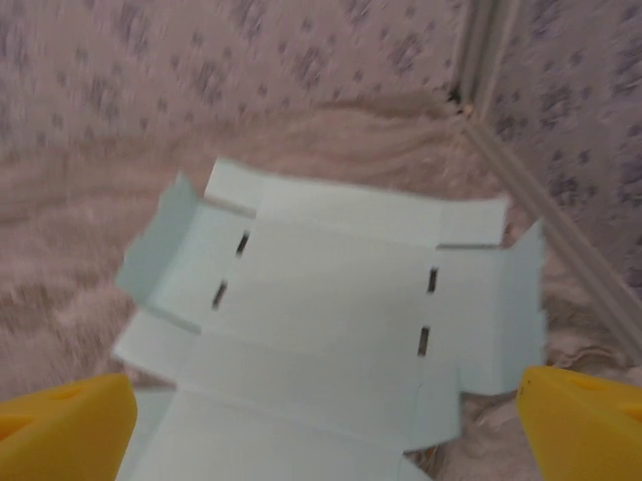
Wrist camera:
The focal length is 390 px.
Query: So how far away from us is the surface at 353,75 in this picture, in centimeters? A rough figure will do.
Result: The camera is 47 centimeters from the surface at 353,75.
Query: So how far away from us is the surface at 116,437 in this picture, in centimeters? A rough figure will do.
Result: The camera is 9 centimeters from the surface at 116,437.
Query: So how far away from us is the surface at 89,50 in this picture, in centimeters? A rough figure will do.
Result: The camera is 39 centimeters from the surface at 89,50.
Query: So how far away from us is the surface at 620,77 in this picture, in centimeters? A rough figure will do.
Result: The camera is 29 centimeters from the surface at 620,77.
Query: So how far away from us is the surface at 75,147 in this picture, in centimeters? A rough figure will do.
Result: The camera is 43 centimeters from the surface at 75,147.
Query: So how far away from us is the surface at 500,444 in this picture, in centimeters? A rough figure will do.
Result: The camera is 22 centimeters from the surface at 500,444.
